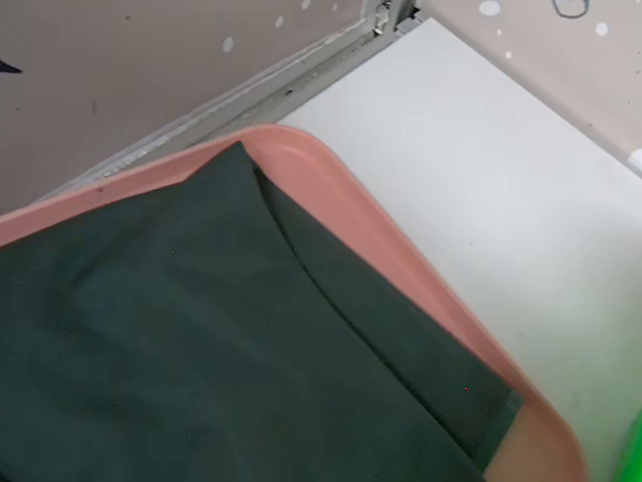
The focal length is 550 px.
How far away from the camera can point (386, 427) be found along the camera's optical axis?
0.245m

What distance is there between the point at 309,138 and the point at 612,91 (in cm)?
28.1

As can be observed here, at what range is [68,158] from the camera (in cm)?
36.4

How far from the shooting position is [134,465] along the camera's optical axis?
9.41 inches

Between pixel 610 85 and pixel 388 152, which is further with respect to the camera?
pixel 610 85

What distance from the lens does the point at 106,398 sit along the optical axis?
251mm

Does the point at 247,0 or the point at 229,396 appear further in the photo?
the point at 247,0

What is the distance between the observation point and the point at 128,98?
1.217 feet

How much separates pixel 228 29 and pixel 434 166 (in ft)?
0.530

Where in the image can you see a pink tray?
(166, 156)

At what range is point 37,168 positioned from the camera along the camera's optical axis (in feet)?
1.152

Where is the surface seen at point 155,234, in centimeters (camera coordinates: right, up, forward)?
(-7.0, 0.2, 27.8)

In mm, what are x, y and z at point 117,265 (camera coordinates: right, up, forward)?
(-85, -11, 273)

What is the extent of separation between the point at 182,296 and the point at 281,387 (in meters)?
0.059

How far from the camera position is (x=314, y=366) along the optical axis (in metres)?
0.257

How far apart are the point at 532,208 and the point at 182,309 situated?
23.6 cm

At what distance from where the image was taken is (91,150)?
0.373 metres

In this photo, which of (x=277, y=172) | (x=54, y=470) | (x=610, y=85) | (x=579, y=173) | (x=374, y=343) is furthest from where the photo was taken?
(x=610, y=85)
